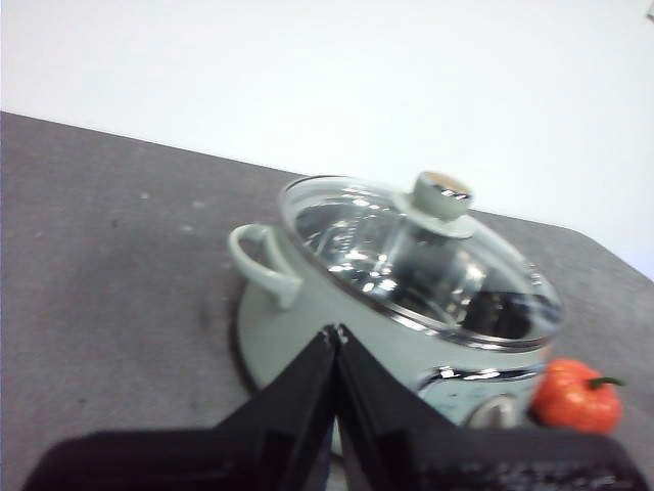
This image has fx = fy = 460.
The forward distance from the fingertips along the approach axis to the pot handle is 6 in.
The left/right gap between the gripper fingers and the lid knob measures 3 in right.
Ignoring sideways offset, the lid knob is ahead of the fingertips along the approach axis by 8 in.
Measured against the claw, the pot handle lies left.
